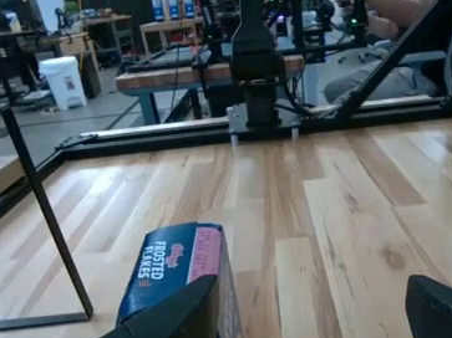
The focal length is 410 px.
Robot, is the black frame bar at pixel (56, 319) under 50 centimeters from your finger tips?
yes
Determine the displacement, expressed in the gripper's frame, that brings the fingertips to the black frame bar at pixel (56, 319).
20.3 centimeters to the left, 13.8 centimeters down and 19.7 centimeters forward
